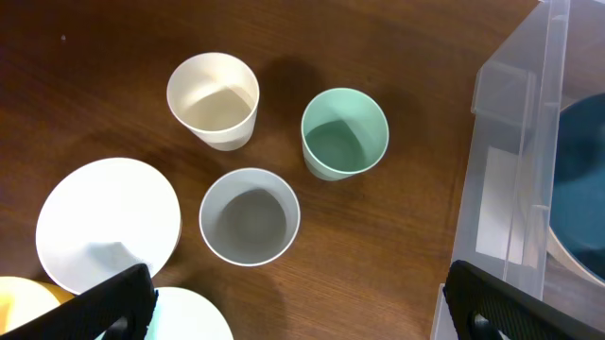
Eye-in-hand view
Question: What is the depth gap between the gripper fingertips and the white plate at (x=108, y=229), along the approach direction only?
Answer: 17.8 cm

Question: to reach the mint cup at (x=343, y=126) do the jaws go right?
Answer: yes

Question: Does the end effector need a leftward or rightward shift to align with the white plate at (x=108, y=229)?
Answer: left

